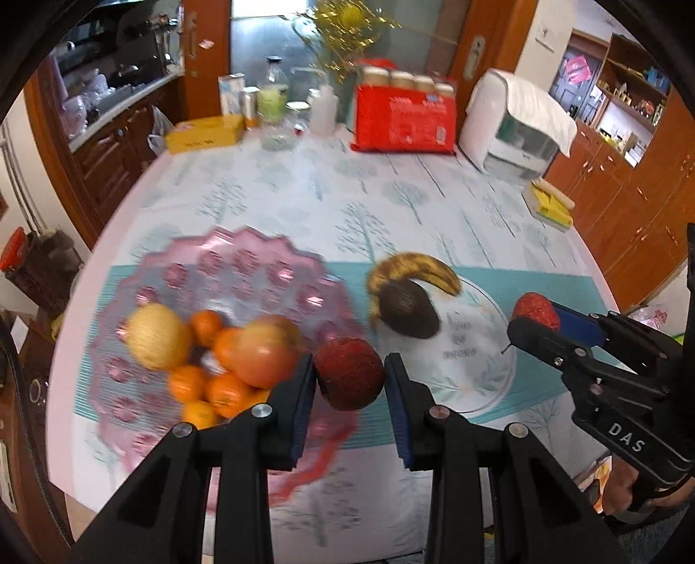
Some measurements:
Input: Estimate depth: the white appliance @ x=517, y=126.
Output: Somewhere near 462 mm.
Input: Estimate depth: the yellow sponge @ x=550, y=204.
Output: Somewhere near 497 mm.
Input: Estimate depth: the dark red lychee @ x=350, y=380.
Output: Somewhere near 103 mm.
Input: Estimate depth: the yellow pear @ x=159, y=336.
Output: Somewhere near 184 mm.
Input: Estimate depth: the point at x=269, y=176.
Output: Somewhere near 447 mm.
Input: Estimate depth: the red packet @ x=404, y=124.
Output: Somewhere near 502 mm.
